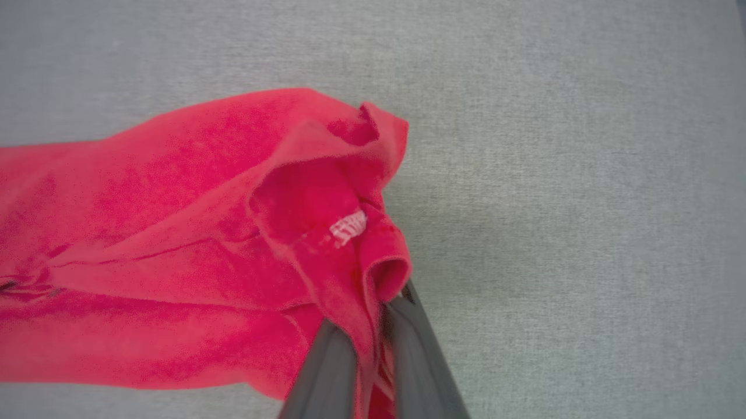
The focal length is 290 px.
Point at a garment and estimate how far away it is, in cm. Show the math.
Location: (192, 244)
Opposite edges: (205, 103), (205, 386)
Apparent size = 386 - 103 = 283 px
True size ≈ 15.1 cm
Distance = focal length * true size / apparent size = 290 * 15.1 / 283 = 15.5 cm
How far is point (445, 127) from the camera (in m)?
0.17
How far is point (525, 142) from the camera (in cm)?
16.5
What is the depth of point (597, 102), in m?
0.17
